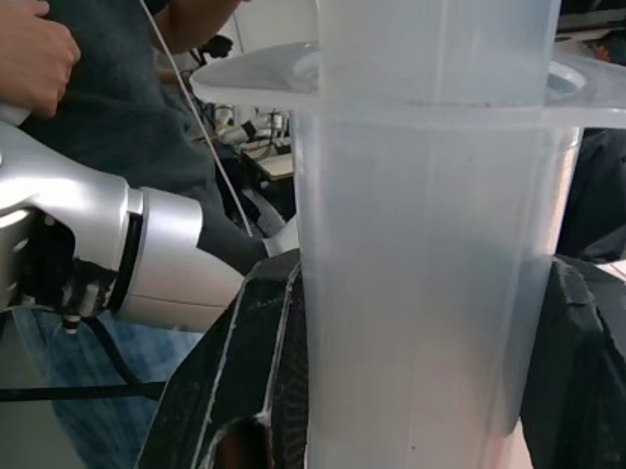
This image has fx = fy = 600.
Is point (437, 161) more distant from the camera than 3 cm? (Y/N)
Y.
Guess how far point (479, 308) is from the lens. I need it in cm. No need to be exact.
I'd estimate 7 cm.
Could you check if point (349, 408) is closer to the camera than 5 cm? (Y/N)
N.
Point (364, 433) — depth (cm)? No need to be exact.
That's 8 cm.
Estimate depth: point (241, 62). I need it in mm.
It's 86 mm away.
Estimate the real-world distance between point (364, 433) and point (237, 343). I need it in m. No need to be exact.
Somewhere around 0.03 m.
